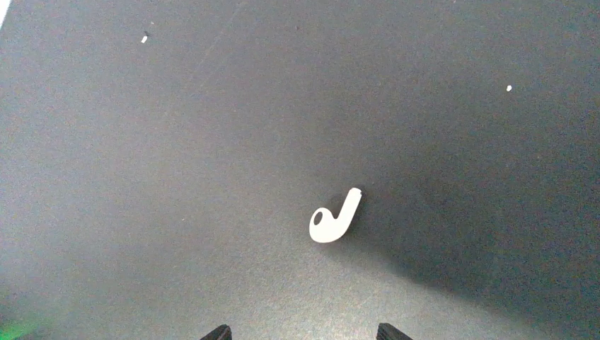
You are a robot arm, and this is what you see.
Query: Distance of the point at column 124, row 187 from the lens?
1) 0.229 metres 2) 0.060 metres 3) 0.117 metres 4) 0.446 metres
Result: 1
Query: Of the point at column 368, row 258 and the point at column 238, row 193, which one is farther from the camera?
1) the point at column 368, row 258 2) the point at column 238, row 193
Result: 2
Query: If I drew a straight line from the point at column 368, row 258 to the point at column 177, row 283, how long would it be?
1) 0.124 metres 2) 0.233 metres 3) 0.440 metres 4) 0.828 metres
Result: 1
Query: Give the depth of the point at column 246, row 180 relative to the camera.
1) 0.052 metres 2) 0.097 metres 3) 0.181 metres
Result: 3
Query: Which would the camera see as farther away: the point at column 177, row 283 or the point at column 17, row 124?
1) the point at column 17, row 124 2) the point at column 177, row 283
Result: 1
